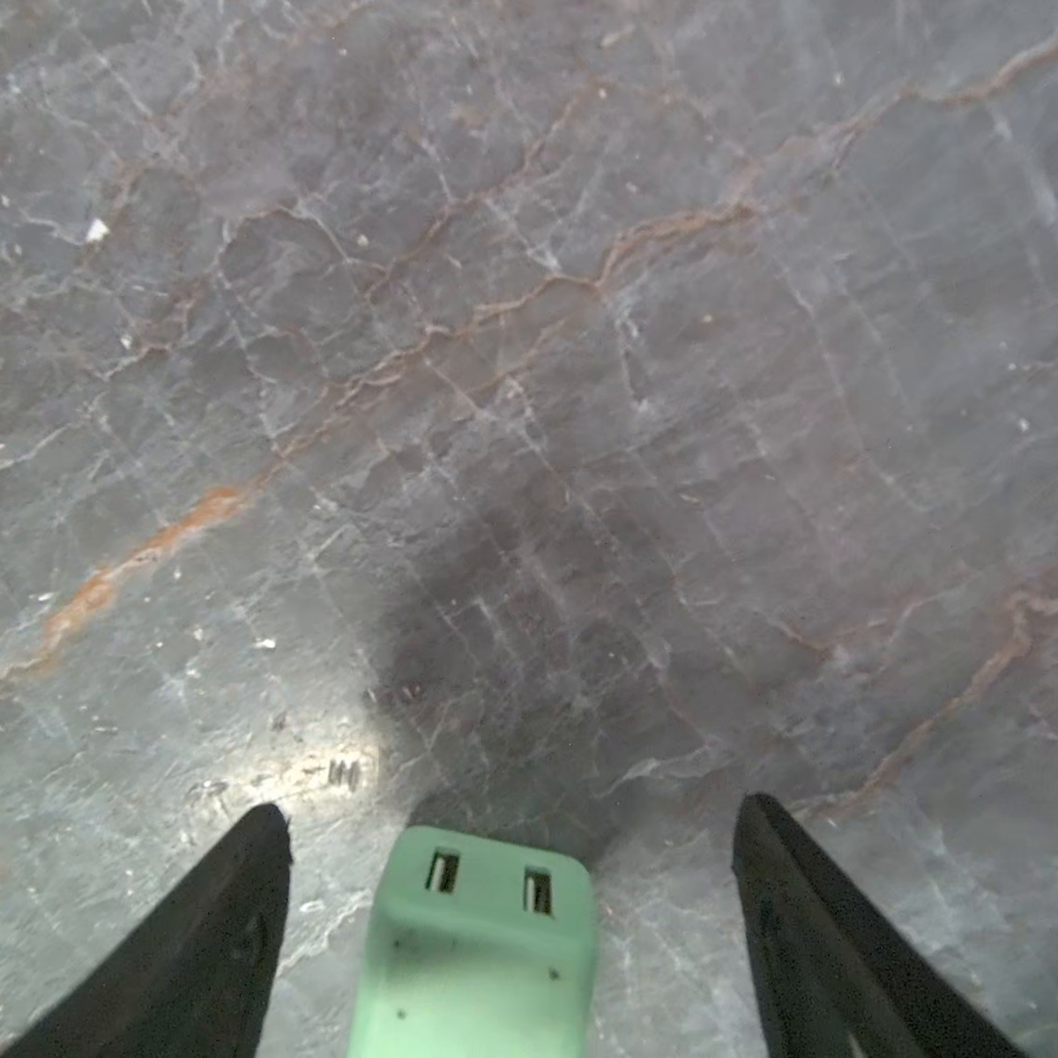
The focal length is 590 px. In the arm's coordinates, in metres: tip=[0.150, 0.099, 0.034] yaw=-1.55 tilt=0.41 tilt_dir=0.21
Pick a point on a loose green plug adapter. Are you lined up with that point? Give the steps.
Loose green plug adapter: pixel (479, 935)
Going straight down, the gripper lands at: (519, 765)
Error right in the picture ≈ -0.005 m
Error up in the picture ≈ -0.018 m
Picture right, in the arm's axes = (cos(yaw), sin(yaw)) = (cos(-1.55), sin(-1.55)) = (0.021, -1.000)
Picture up, in the arm's axes = (-sin(yaw), cos(yaw)) = (1.000, 0.021)
Move = error right × picture right + error up × picture up = -0.005 × (0.021, -1.000) + (-0.018) × (1.000, 0.021) = (-0.018, 0.005) m
Goal = tip + move = (0.150, 0.099) + (-0.018, 0.005) = (0.132, 0.104) m
Distance to move = √((-0.018)² + 0.005²) = 0.019 m
Lined up (within 0.02 m)? 0.019 < 0.02, so yes
